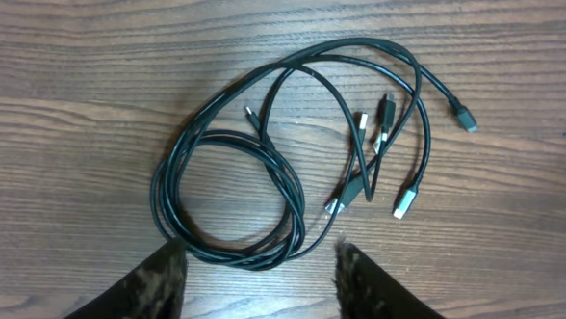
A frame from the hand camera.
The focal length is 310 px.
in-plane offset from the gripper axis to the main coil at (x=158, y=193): left 9 cm and down 7 cm
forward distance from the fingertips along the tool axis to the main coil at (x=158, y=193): 14 cm
